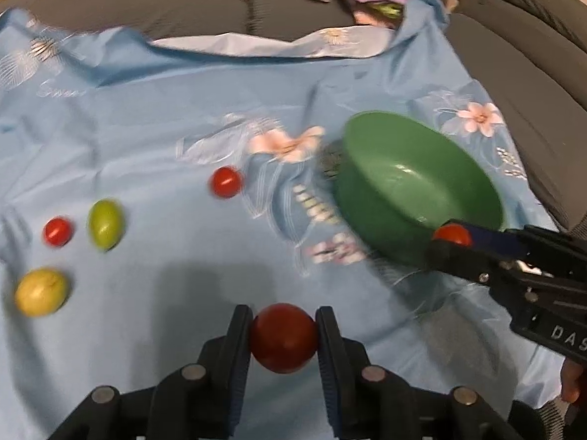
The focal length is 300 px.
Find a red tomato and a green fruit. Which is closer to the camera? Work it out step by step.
Red tomato: pixel (285, 341), depth ≈ 10.0 cm
Green fruit: pixel (105, 220), depth ≈ 21.9 cm
Compare the depths: 10.0 < 21.9
Answer: red tomato
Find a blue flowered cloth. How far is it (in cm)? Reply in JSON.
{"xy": [69, 121], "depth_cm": 28.7}
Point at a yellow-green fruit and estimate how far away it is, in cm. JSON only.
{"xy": [42, 291], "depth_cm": 16.6}
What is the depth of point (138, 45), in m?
0.39
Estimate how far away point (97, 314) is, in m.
0.20
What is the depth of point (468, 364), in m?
0.23
